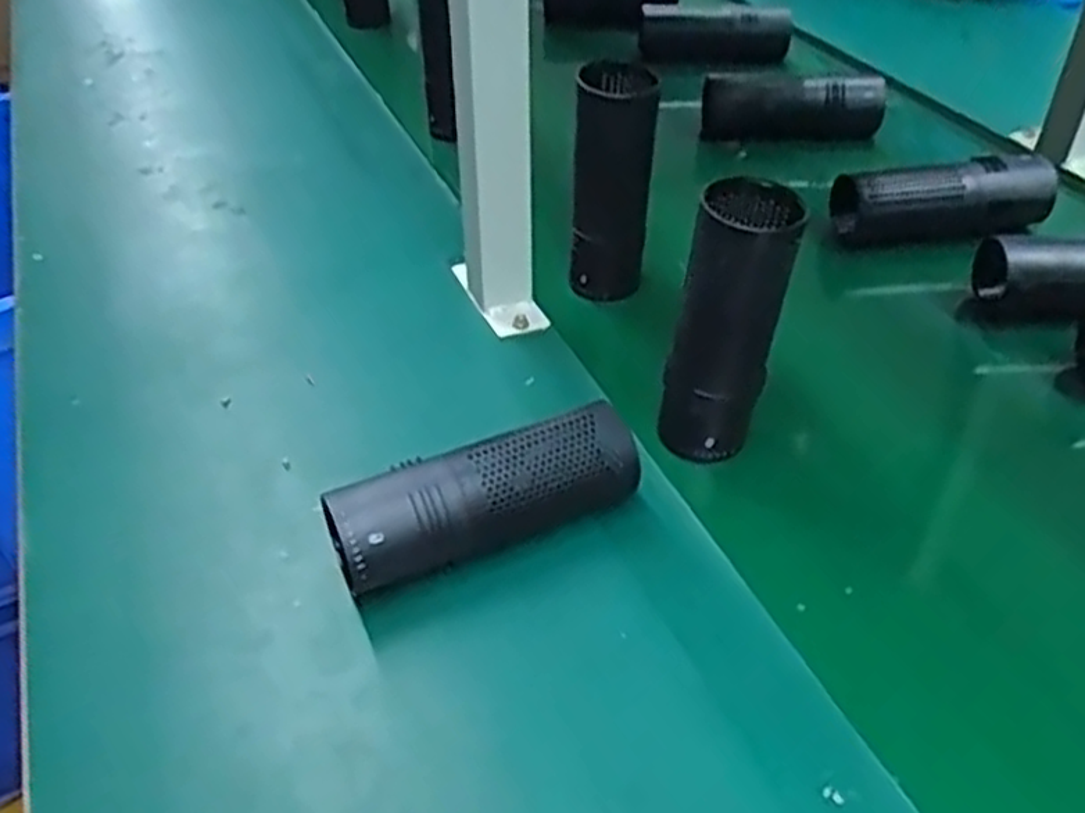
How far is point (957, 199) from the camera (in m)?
0.746
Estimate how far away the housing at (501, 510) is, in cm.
49.9
